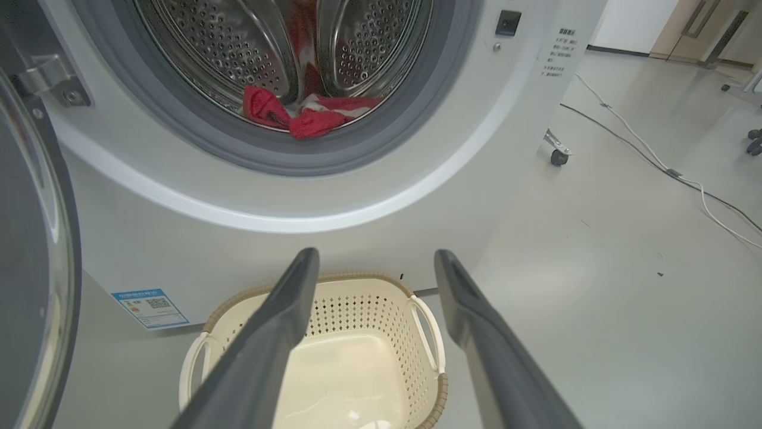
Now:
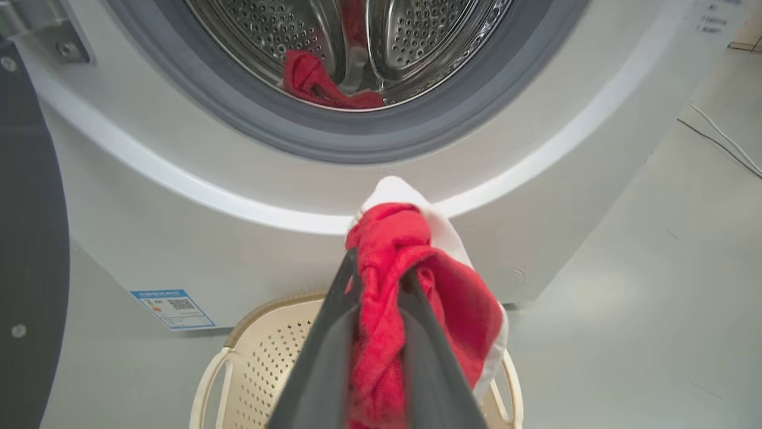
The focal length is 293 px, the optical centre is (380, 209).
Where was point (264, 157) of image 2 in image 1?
[230, 172]
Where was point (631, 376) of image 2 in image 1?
[544, 336]
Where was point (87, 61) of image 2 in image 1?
[88, 104]
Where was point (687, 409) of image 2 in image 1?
[589, 359]
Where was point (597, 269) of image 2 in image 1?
[521, 253]
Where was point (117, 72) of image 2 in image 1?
[111, 112]
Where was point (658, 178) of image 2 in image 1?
[576, 174]
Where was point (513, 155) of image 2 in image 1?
[427, 164]
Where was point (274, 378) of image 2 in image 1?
hidden
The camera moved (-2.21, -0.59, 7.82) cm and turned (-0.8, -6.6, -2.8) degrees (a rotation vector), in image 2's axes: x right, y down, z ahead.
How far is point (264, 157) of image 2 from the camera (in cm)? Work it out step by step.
Same point in image 1: (230, 172)
Lens distortion: small
With the camera's turn undone = (230, 172) rotated by (0.8, 6.6, 2.8) degrees = (272, 164)
Disparity in x = 272 − 264 = 8 px, too small to triangulate
Depth ≈ 24.7 cm
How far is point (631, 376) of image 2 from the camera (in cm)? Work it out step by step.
Same point in image 1: (544, 336)
Lens distortion: too large to triangulate
Depth ≈ 40.0 cm
